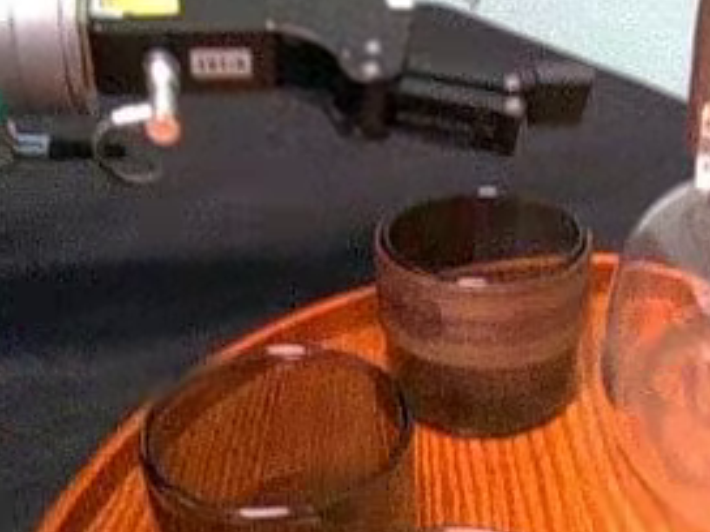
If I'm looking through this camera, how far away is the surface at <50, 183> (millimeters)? Approx. 552 millimeters
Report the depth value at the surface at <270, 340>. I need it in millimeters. Approx. 371 millimeters
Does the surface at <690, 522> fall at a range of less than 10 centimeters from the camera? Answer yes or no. No
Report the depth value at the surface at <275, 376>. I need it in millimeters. Approx. 279 millimeters
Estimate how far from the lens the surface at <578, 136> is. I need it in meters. Approx. 0.565 meters
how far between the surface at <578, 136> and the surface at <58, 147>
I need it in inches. Approx. 12.1 inches
